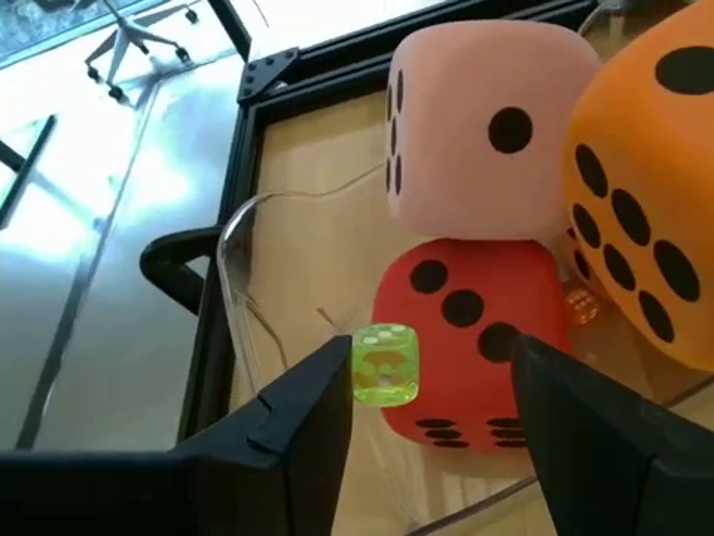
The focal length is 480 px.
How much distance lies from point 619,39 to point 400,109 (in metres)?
0.275

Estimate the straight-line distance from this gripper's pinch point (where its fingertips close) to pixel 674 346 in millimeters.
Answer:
84

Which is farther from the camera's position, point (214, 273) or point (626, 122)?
point (214, 273)

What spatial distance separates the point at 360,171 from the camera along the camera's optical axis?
39.1 cm

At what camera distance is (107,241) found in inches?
76.50

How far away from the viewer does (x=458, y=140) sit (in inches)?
6.90

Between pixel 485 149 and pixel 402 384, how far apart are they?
10.5 centimetres

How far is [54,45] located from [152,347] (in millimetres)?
2645

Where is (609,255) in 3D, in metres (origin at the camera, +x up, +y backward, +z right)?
(0.004, -0.157, 0.085)

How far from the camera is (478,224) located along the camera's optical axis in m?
0.188

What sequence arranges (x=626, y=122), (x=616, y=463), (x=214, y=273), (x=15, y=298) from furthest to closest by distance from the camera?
(x=15, y=298), (x=214, y=273), (x=626, y=122), (x=616, y=463)

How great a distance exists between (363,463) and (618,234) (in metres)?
0.192

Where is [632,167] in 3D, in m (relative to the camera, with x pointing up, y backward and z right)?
(0.025, -0.118, 0.070)

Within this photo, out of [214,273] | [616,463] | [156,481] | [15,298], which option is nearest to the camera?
[156,481]

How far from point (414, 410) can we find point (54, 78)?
3.593m

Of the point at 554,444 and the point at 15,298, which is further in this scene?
the point at 15,298

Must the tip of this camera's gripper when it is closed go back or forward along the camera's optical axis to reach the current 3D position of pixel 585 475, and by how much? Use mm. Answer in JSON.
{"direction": "back", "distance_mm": 36}

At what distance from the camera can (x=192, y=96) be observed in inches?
92.89

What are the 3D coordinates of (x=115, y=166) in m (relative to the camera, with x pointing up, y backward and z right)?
(0.461, -2.237, -1.092)

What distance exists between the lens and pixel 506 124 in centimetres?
17.2

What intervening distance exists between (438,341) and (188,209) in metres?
1.842

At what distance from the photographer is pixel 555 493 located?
0.083m

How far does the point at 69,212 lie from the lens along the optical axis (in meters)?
2.159

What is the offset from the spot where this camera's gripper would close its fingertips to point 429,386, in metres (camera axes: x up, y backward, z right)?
(-0.026, -0.077, 0.012)

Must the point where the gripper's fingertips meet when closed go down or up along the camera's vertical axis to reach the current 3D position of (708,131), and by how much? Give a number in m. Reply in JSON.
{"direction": "up", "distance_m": 0.051}

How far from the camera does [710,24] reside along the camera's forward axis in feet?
0.378

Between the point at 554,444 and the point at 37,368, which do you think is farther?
the point at 37,368
